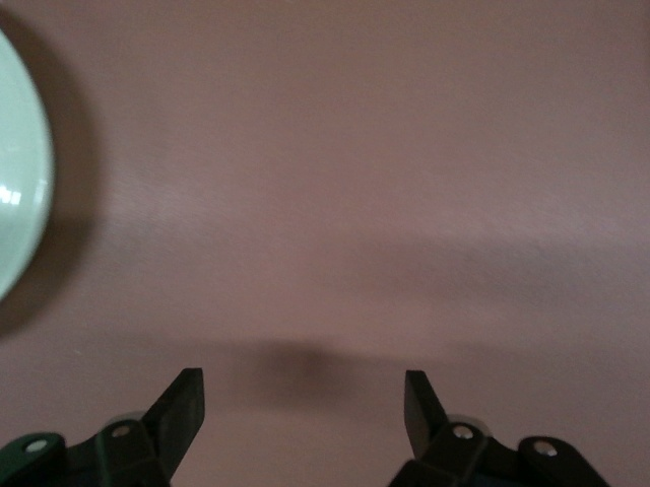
Operator: In the tool frame, what's the up-or-down component of the offset to the glossy pale green plate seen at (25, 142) from the tool axis?
(A) down by 111 millimetres
(B) up by 111 millimetres
Robot: (B)
Operator: How far is the glossy pale green plate beyond where the jaws currently end, along the gripper axis?
(A) 56 millimetres
(B) 38 millimetres
Robot: (B)
Operator: In which direction and by how much should the end effector translate sideways to align with the glossy pale green plate?
(A) right by 139 millimetres
(B) left by 139 millimetres
Robot: (B)
